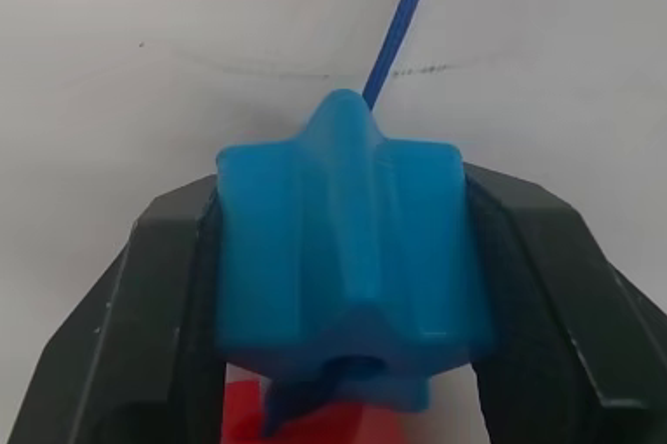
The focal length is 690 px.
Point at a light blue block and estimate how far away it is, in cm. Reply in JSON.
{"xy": [349, 251], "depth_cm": 7.2}
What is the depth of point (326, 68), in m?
0.120
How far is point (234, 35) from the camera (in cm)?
12.4
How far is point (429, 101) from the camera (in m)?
0.117
